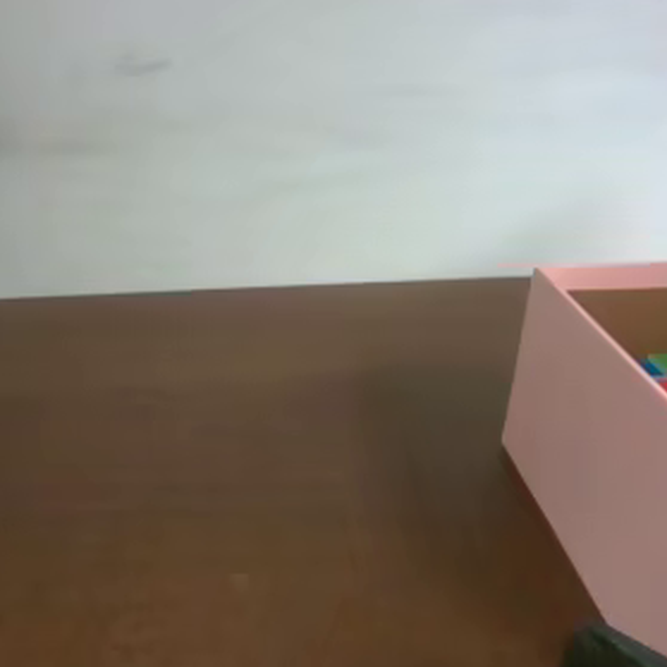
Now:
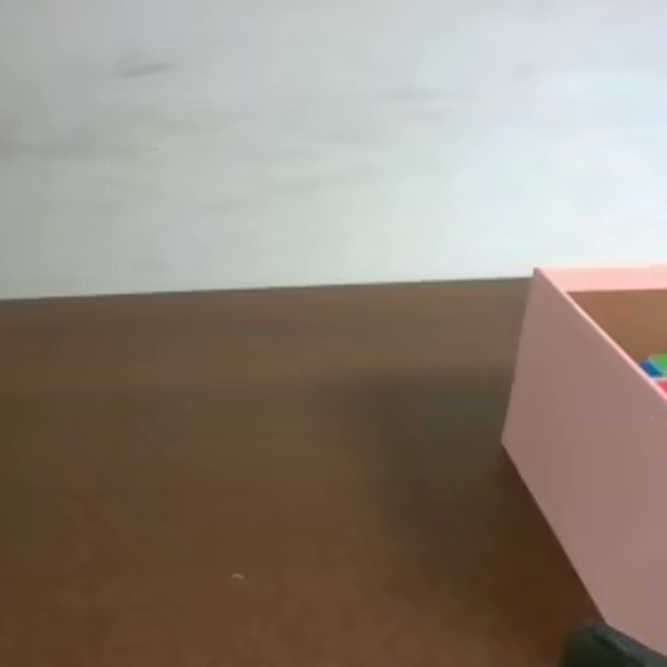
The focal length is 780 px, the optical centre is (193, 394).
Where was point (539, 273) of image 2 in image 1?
[538, 272]
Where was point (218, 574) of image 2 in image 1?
[219, 574]
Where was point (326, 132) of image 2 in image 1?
[326, 132]
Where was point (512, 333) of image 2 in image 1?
[513, 332]
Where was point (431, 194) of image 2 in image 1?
[431, 194]
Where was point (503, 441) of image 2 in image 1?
[502, 439]
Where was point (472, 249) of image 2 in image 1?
[471, 249]
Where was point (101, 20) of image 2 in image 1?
[101, 20]
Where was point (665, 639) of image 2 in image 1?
[666, 638]
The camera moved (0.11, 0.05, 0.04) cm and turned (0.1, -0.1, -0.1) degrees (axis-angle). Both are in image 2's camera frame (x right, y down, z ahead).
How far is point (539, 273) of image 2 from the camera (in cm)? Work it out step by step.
In image 1: (538, 272)
Lens distortion: small
Corrected for the turn = (538, 272) rotated by (-0.1, 0.1, 0.1) degrees = (540, 274)
Parallax in x = 540 - 539 = 1 px, too small to triangulate
Estimated depth: about 35.9 cm
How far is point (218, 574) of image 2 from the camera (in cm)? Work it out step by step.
In image 1: (219, 574)
Lens distortion: small
Corrected for the turn = (219, 574) rotated by (-0.1, 0.1, 0.1) degrees = (220, 575)
Parallax in x = 220 - 218 = 2 px, too small to triangulate
Estimated depth: about 34.7 cm
